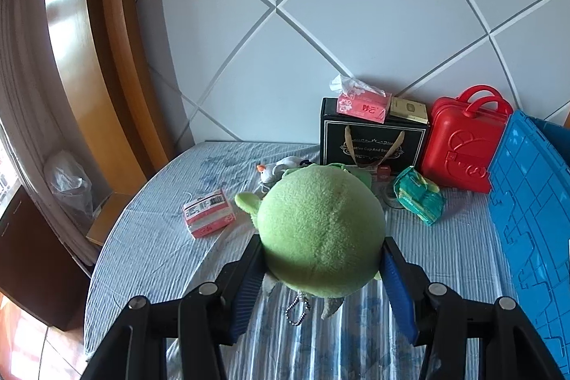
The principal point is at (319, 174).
**Give three numbers, x, y, z, in cm: the position of the round green plush toy relative to the camera, with axes x right, y down, z forward.**
(0.0, 1.9, 10.0)

